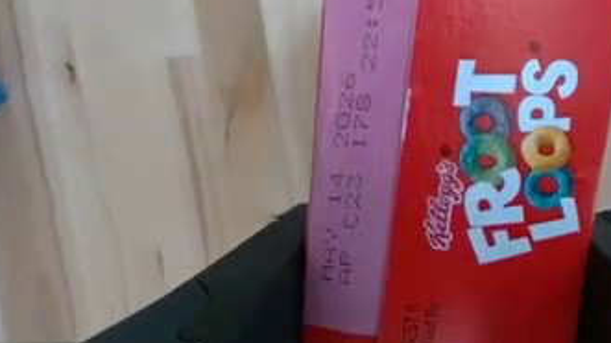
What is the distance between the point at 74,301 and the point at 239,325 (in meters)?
0.323

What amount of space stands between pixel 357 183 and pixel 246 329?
0.085 feet

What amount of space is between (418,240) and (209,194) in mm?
291

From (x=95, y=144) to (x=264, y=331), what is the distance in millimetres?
305

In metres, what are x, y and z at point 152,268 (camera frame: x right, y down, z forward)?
(-0.088, 0.056, 0.366)

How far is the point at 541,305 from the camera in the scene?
87 millimetres

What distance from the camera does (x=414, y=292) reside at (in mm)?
87

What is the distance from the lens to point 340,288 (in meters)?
0.087

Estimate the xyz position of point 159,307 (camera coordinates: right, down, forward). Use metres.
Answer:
(-0.016, 0.015, 0.070)

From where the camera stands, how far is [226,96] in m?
0.365

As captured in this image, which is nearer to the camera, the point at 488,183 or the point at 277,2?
the point at 488,183

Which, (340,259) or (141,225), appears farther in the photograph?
(141,225)

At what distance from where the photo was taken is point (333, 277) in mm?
87

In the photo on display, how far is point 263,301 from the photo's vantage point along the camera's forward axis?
0.075 metres

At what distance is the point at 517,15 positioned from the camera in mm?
78

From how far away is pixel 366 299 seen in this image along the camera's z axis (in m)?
0.087

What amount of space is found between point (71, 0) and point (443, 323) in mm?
327

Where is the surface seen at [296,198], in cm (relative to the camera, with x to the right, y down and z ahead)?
(-0.5, 1.6, 37.3)

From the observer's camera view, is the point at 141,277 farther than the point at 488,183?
Yes

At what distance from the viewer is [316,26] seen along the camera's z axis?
22.0cm

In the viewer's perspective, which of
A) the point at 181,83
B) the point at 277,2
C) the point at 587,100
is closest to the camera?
the point at 587,100

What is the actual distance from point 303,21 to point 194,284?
16.0 centimetres

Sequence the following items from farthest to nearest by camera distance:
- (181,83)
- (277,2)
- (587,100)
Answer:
(181,83) > (277,2) > (587,100)
